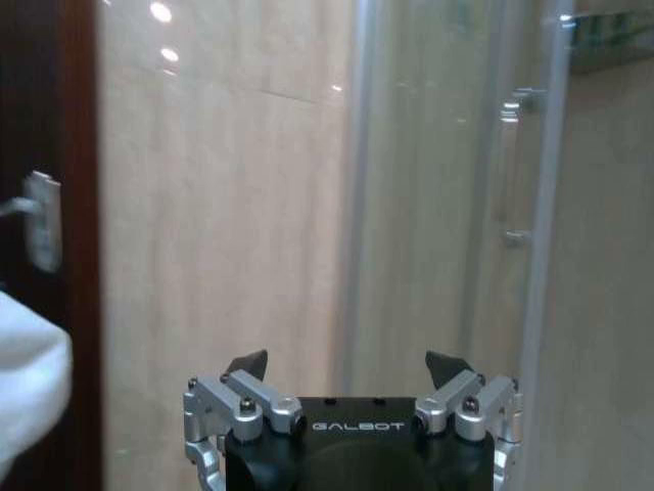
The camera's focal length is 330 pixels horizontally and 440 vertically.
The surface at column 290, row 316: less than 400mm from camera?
Nope

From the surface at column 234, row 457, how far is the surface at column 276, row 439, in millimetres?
My estimate is 16mm.

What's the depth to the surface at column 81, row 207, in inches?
Maybe 23.4in.

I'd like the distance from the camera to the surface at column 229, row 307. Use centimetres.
Somewhere near 73.5cm.

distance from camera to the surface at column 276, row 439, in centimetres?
Around 11.8cm.

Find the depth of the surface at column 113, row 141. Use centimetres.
Depth: 62.1cm.

